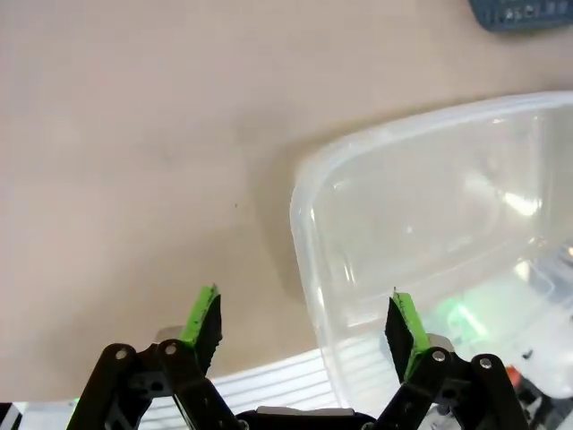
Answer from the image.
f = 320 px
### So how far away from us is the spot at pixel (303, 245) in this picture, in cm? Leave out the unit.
25.9

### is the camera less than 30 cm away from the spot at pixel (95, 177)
Yep.

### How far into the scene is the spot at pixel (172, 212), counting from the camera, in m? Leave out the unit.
0.233

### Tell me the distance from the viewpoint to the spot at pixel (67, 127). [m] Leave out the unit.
0.198

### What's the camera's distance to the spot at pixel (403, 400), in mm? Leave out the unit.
83

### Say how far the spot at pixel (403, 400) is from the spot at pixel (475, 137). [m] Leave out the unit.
0.261

